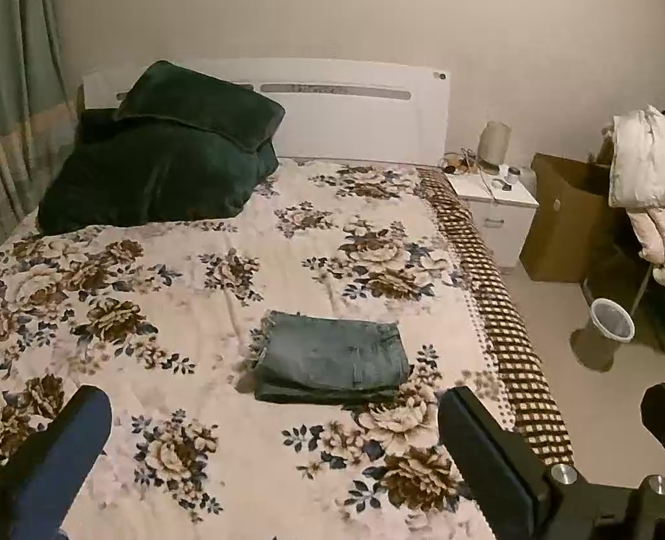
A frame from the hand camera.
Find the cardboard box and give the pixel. column 564, row 226
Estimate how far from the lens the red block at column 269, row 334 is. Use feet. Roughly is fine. no red block in view
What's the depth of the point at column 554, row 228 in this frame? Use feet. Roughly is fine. 6 feet
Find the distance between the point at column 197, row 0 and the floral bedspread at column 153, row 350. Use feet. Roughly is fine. 5 feet
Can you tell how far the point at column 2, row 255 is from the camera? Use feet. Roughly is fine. 4 feet
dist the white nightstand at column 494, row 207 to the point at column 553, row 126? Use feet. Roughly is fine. 2 feet
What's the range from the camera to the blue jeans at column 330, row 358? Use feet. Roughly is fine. 3 feet
